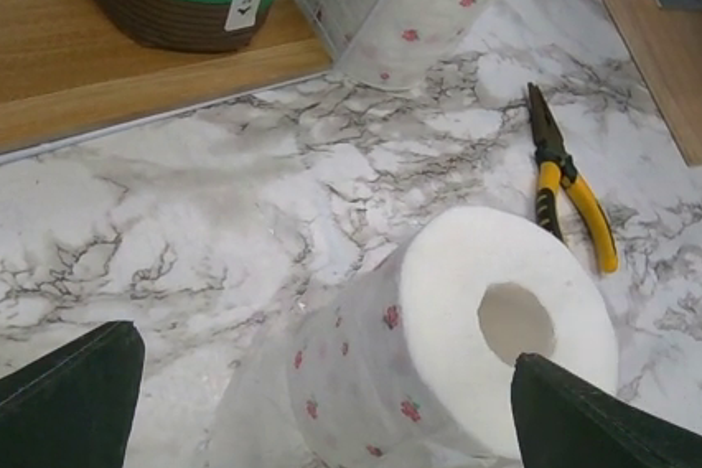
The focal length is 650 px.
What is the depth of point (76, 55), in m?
0.33
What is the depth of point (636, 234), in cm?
51.9
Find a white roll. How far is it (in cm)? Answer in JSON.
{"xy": [397, 368], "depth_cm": 24.0}
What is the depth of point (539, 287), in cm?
27.6
